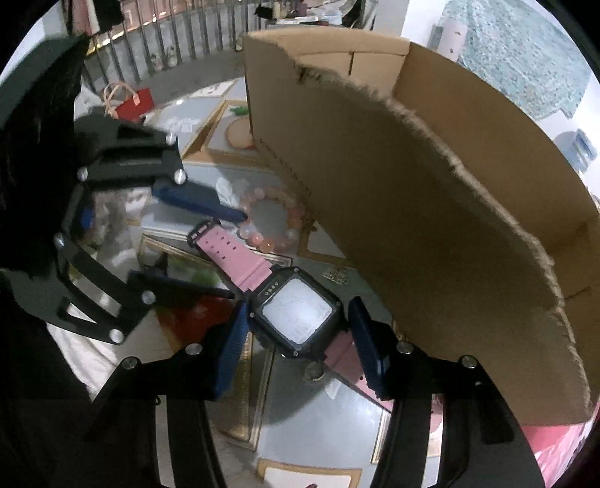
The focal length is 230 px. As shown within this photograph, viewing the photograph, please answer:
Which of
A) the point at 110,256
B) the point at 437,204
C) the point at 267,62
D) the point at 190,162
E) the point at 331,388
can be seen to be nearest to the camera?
the point at 437,204

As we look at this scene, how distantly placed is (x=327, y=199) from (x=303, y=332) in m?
0.08

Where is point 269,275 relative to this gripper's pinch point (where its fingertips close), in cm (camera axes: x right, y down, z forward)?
(-1.7, -2.1, 0.6)

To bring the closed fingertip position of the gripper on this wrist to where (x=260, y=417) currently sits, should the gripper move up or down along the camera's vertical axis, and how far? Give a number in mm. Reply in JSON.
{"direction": "down", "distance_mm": 73}

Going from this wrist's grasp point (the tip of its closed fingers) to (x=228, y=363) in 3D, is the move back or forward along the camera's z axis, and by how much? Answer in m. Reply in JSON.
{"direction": "back", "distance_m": 0.047}

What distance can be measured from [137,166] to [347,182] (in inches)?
4.71

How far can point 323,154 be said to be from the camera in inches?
4.73

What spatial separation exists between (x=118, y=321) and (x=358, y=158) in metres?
0.14

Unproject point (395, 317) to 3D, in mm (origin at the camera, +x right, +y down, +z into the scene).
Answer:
(69, 48, 147)

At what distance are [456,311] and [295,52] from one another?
0.721 feet

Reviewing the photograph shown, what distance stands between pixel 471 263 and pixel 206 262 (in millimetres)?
164

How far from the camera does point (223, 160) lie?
21.3 cm

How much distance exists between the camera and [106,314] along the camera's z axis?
0.09 metres

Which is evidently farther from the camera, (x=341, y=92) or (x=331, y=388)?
(x=331, y=388)

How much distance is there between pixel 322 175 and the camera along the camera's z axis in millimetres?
135

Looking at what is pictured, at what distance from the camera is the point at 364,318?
0.327 feet

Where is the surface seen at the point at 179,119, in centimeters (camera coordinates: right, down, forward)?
(-16.0, -17.5, 24.9)

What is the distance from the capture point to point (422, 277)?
0.10m

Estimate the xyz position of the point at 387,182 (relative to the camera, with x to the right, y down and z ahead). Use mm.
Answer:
(38, -28, 89)

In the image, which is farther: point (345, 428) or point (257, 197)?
point (257, 197)

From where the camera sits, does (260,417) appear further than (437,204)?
Yes

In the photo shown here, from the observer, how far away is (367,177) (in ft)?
0.33

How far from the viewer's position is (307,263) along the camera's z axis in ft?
0.55

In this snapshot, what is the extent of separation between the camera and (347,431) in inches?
4.54

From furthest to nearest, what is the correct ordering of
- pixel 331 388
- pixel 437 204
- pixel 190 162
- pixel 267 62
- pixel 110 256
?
pixel 190 162, pixel 110 256, pixel 331 388, pixel 267 62, pixel 437 204

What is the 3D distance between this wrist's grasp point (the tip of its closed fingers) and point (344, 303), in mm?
41

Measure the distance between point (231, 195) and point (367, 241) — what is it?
12.3 cm
